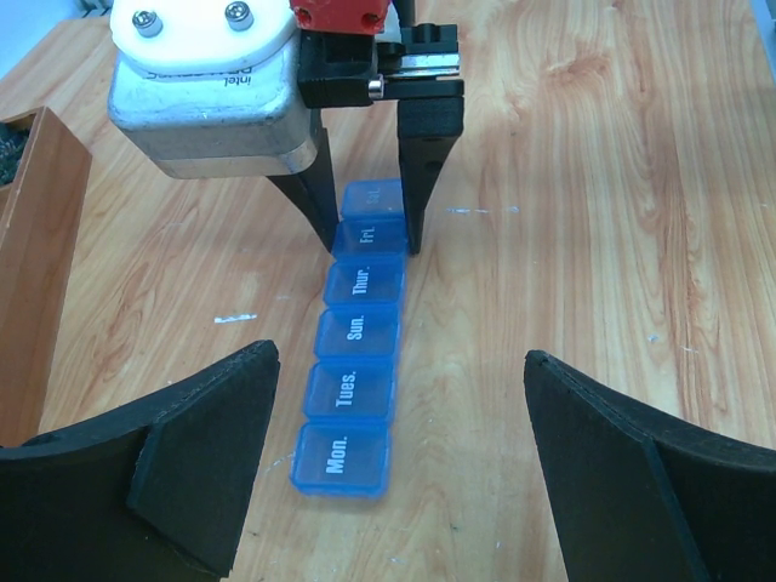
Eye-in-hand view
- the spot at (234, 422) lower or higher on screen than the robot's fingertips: lower
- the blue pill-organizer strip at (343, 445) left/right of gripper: left
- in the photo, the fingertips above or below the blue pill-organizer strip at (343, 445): above
